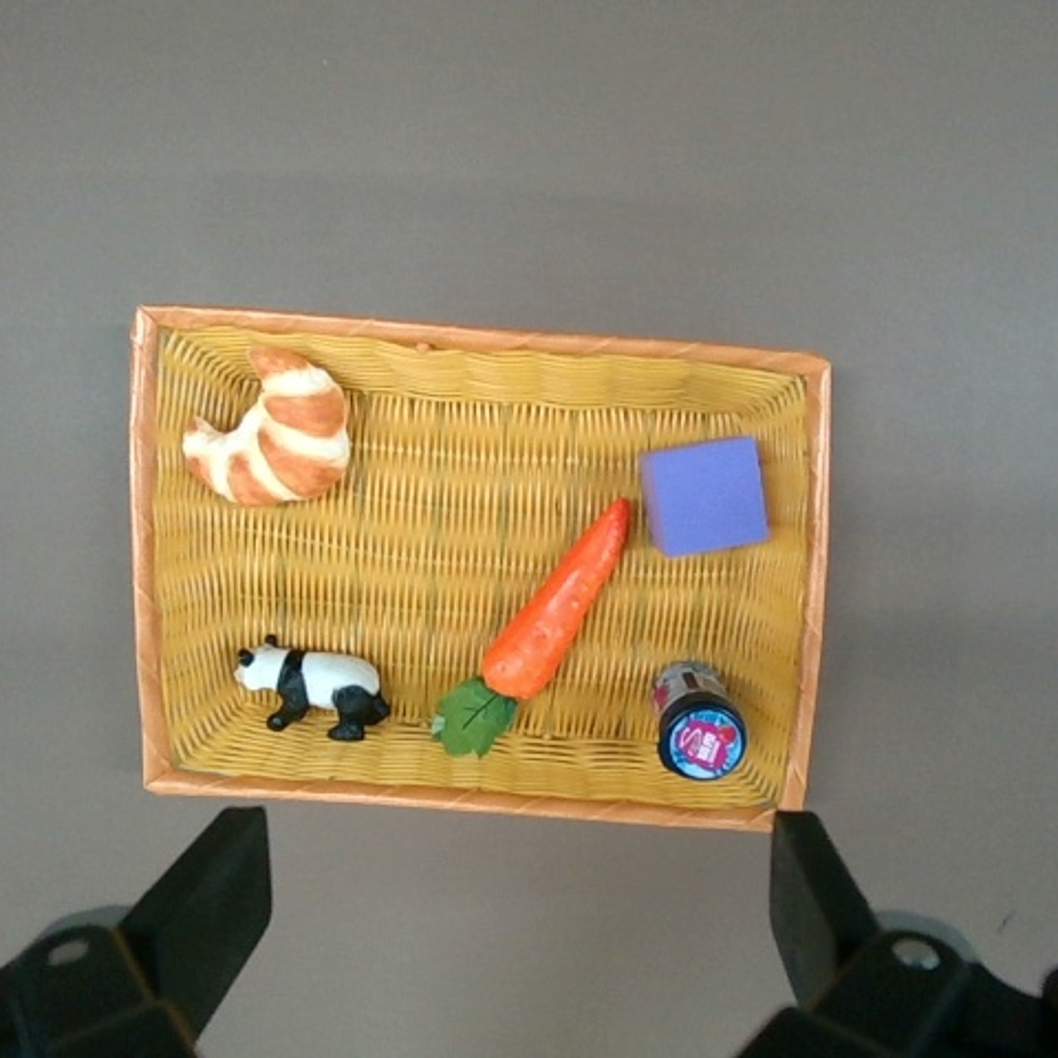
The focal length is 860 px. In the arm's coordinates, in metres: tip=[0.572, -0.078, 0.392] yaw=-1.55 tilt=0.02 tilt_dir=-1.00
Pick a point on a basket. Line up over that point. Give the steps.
Basket: at (494, 439)
Where the gripper would land: (548, 593)
Gap right in the picture ≈ -0.032 m
Gap up in the picture ≈ 0.096 m
Picture right, in the arm's axes = (cos(yaw), sin(yaw)) = (cos(-1.55), sin(-1.55)) = (0.021, -1.000)
Picture up, in the arm's axes = (-sin(yaw), cos(yaw)) = (1.000, 0.021)
Move = gap right × picture right + gap up × picture up = -0.032 × (0.021, -1.000) + 0.096 × (1.000, 0.021) = (0.095, 0.034) m
New position = tip + move = (0.572, -0.078) + (0.095, 0.034) = (0.667, -0.044) m
Length of the move = √(0.095² + 0.034²) = 0.101 m
Lined up before moving (within 0.02 m)? 0.101 ≥ 0.02, so no
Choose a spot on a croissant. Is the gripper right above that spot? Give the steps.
Croissant: at (289, 446)
Where the gripper would land: (548, 593)
Gap right in the picture ≈ -0.146 m
Gap up in the picture ≈ 0.093 m
Picture right, in the arm's axes = (cos(yaw), sin(yaw)) = (cos(-1.55), sin(-1.55)) = (0.021, -1.000)
Picture up, in the arm's axes = (-sin(yaw), cos(yaw)) = (1.000, 0.021)
Move = gap right × picture right + gap up × picture up = -0.146 × (0.021, -1.000) + 0.093 × (1.000, 0.021) = (0.090, 0.148) m
New position = tip + move = (0.572, -0.078) + (0.090, 0.148) = (0.662, 0.070) m
Length of the move = √(0.090² + 0.148²) = 0.173 m
Lined up (within 0.02 m)? 0.173 ≥ 0.02, so no
